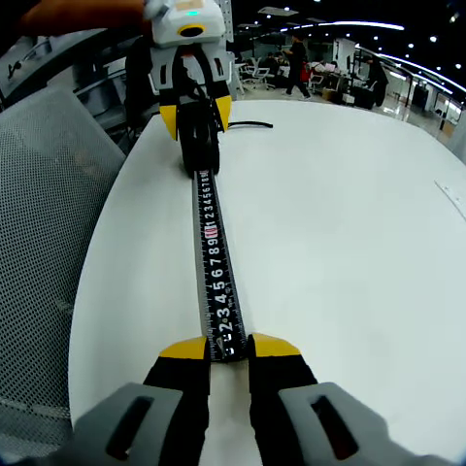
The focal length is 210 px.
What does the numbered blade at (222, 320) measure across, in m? 0.024
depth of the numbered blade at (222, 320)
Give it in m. 0.120
